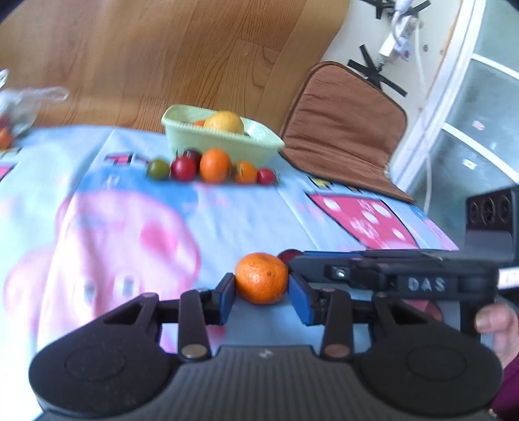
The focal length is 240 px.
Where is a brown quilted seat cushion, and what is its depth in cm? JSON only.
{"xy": [344, 130], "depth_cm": 52.5}
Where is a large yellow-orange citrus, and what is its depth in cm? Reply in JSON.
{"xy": [224, 121], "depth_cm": 31.2}
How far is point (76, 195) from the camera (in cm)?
17.0
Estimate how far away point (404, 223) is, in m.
0.397
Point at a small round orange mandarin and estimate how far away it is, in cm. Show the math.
Location: (261, 278)
Opposite edges: (261, 252), (261, 304)
Size in pixels = 304 - 252 = 52 px
Actual size: about 3.4 cm
Distance = focal length * actual size / size in pixels = 240 * 3.4 / 52 = 15.7 cm
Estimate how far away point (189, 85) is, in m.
0.376
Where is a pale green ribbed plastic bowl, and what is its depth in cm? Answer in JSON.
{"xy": [227, 142], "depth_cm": 28.4}
